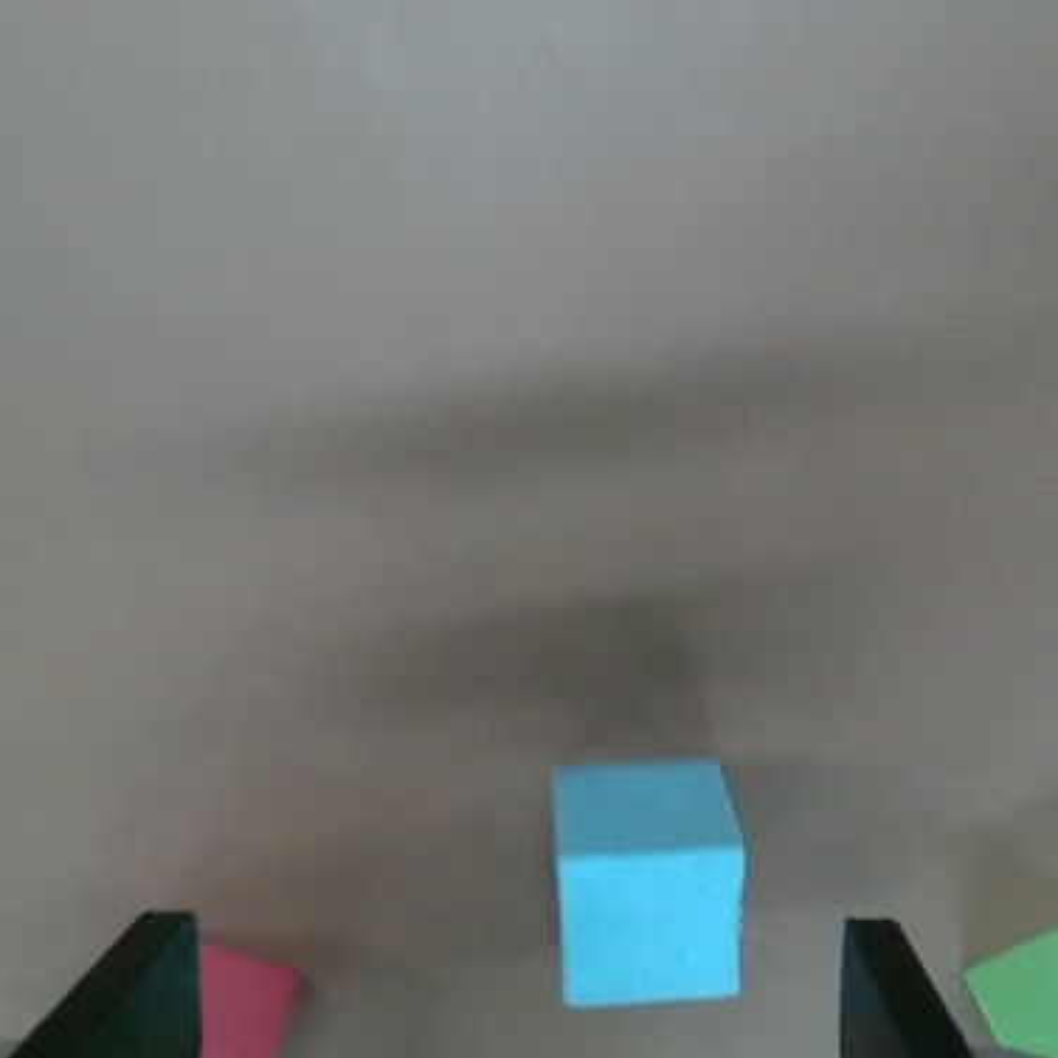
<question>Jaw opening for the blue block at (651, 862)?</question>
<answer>roughly 6 centimeters</answer>
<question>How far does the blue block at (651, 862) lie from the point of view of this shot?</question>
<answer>roughly 35 centimeters</answer>
